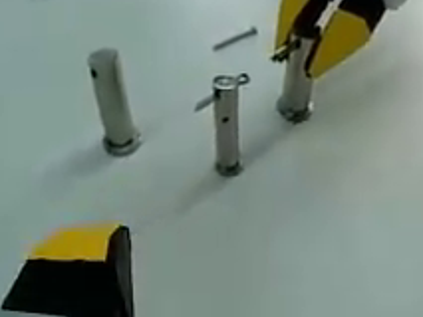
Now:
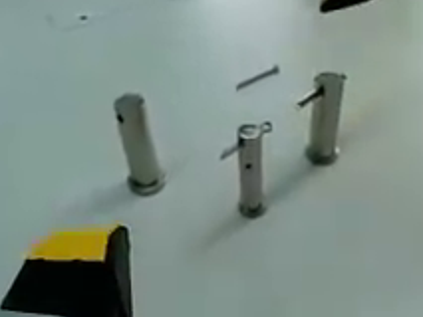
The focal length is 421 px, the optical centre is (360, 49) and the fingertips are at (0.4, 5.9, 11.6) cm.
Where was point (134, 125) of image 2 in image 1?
[108, 83]
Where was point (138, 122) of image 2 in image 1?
[113, 79]
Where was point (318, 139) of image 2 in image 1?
[292, 94]
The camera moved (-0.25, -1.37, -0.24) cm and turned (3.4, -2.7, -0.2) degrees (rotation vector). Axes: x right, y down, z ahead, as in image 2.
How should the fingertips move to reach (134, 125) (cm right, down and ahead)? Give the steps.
Match in image 1: (108, 83)
Lens distortion: too large to triangulate
Depth: about 21.5 cm
Right of the camera: about -13.1 cm
Down from the camera: about 4.4 cm
From the fingertips = (right, down, depth) - fingertips = (-13.1, 4.4, 21.5) - (0.4, 5.9, 11.6) = (-13.5, -1.5, 9.9) cm
Would the fingertips close on that exact spot? no
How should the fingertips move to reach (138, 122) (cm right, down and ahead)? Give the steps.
Match in image 1: (113, 79)
Lens distortion: too large to triangulate
Depth: about 21.7 cm
Right of the camera: about -12.9 cm
Down from the camera: about 4.3 cm
From the fingertips = (right, down, depth) - fingertips = (-12.9, 4.3, 21.7) - (0.4, 5.9, 11.6) = (-13.3, -1.6, 10.1) cm
Would the fingertips close on that exact spot? no
